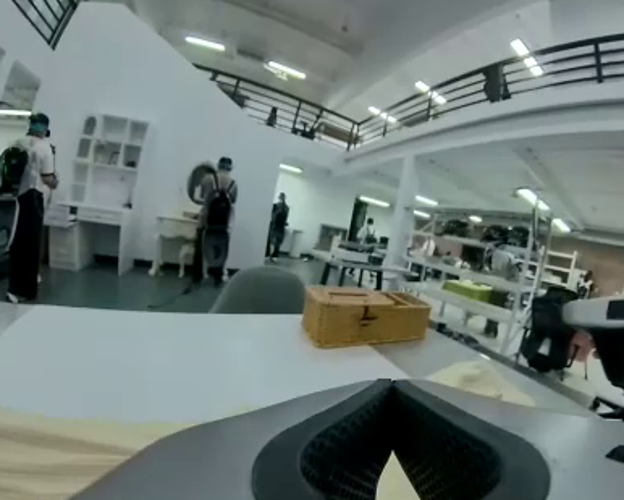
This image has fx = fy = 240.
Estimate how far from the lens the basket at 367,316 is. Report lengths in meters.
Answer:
approximately 0.493 meters
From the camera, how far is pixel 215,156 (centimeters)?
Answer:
approximately 354.2 centimeters
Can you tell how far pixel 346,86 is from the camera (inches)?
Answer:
approximately 260.2 inches
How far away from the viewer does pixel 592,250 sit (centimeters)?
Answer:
approximately 350.8 centimeters
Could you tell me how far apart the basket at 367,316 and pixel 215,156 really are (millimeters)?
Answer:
approximately 3722 millimeters
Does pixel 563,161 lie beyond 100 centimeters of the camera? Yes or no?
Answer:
yes
